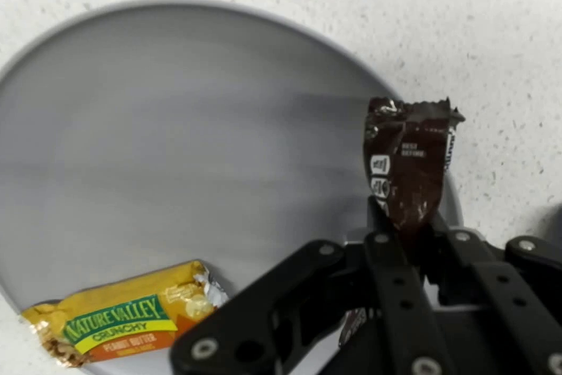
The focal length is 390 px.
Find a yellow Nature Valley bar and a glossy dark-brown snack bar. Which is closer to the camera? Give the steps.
Yellow Nature Valley bar: at (125, 317), depth ≈ 21.2 cm
Glossy dark-brown snack bar: at (412, 158), depth ≈ 13.0 cm
Depths: 13.0 < 21.2
Closer: glossy dark-brown snack bar
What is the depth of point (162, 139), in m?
0.195
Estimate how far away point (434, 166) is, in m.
0.130
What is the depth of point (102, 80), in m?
0.182
